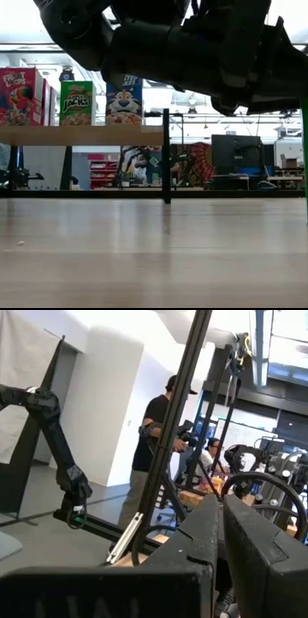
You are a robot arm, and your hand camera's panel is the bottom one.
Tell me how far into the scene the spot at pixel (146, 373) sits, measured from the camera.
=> 14.7ft from the camera.
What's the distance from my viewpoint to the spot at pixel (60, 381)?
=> Estimated at 14.4ft.
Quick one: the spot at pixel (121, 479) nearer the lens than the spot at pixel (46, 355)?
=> nope
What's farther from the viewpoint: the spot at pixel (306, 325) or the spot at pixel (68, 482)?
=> The spot at pixel (306, 325) sits farther back.
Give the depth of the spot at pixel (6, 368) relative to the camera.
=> Close to 8.4ft.
